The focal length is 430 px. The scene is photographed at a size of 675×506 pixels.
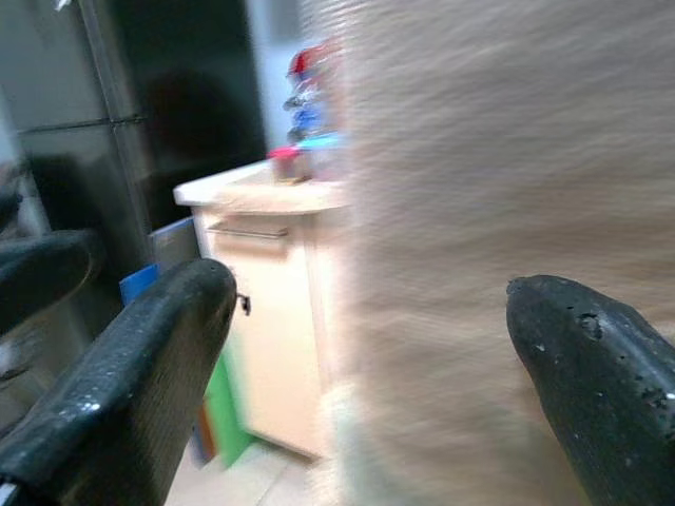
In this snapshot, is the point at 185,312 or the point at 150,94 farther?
the point at 150,94

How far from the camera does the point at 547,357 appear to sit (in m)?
0.082

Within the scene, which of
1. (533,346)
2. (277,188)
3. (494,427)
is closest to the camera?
(533,346)

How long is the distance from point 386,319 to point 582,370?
0.065 m

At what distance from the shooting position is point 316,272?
87.0cm

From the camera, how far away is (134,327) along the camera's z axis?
0.068m

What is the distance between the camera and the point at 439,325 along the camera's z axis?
0.407ft

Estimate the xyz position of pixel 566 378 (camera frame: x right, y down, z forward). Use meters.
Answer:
(0.042, 0.024, 0.076)

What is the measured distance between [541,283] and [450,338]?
0.132 feet

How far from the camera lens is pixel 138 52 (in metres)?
0.883

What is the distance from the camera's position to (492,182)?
0.349 feet

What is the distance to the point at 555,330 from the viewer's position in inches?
3.14

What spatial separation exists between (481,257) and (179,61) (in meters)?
1.000

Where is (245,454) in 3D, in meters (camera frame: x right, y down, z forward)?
(-0.234, 0.532, 1.081)

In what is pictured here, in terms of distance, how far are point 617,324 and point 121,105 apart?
3.264ft

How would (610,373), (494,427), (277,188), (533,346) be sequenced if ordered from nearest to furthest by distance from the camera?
(610,373), (533,346), (494,427), (277,188)

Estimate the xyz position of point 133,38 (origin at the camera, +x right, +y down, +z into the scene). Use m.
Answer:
(-0.420, -0.431, 0.875)

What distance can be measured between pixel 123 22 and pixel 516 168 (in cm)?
99.7

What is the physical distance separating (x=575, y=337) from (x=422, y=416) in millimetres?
72

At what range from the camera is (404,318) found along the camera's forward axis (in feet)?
0.423

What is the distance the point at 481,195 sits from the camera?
10.8 centimetres

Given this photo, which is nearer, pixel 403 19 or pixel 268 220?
pixel 403 19

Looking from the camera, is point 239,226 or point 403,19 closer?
point 403,19
